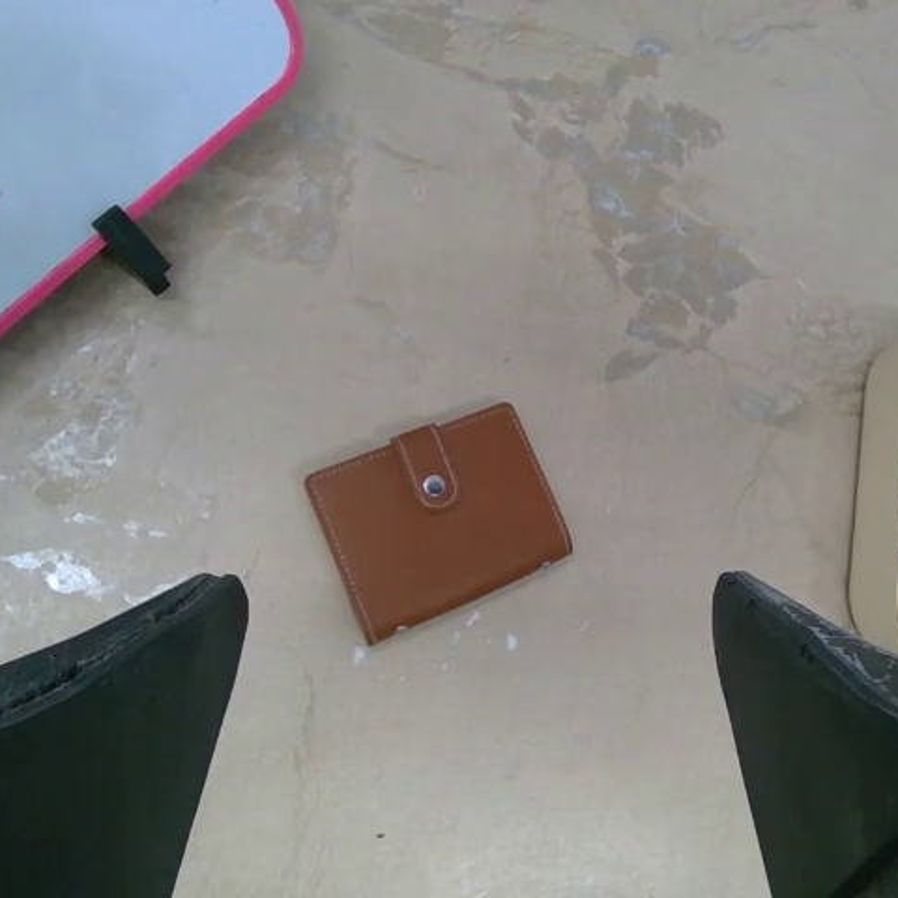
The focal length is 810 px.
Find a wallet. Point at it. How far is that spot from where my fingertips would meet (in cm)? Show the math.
Where the fingertips would meet: at (475, 593), depth ~ 14.8 cm
Wallet: at (442, 522), depth ~ 36.1 cm
Ahead = object depth - fingertip depth = 36.1 - 14.8 = 21.3 cm
Right of the fingertips ~ -2.6 cm
Down from the fingertips ~ 0.5 cm
Straight-line distance = sqrt(ahead**2 + right**2 + down**2) = sqrt(21.3**2 + (-2.6)**2 + 0.5**2) = 21.5 cm
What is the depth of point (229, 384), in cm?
35.8
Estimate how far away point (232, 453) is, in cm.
35.4
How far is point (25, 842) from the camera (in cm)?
8.1
